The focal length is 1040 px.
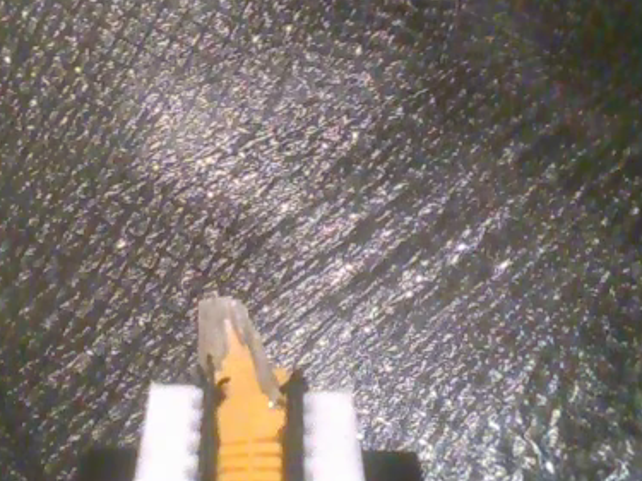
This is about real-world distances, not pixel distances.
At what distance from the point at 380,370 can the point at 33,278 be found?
132mm

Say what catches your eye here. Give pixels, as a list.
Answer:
- cable (245, 456)

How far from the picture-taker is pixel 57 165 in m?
0.37

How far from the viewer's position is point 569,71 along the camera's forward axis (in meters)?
0.40

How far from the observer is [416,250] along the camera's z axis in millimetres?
394

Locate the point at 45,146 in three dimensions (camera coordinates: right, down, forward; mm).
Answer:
(-100, -34, 371)

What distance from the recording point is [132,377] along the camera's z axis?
0.38m

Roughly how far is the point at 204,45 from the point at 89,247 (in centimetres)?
8.5

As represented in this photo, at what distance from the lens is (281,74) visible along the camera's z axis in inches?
15.18

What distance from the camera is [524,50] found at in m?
0.40

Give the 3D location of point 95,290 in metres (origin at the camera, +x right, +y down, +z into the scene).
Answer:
(-0.082, 0.018, 0.376)

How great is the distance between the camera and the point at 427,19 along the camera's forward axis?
0.39m

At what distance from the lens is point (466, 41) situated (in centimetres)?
39.6

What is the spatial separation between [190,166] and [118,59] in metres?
0.05

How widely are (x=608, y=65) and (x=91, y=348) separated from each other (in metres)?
0.22
